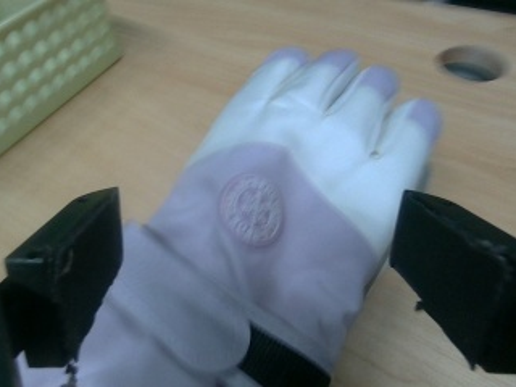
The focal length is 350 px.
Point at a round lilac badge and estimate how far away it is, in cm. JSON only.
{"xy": [250, 210], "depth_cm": 14.4}
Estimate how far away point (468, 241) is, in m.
0.069
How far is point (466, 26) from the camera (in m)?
0.318
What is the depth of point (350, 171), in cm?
15.3
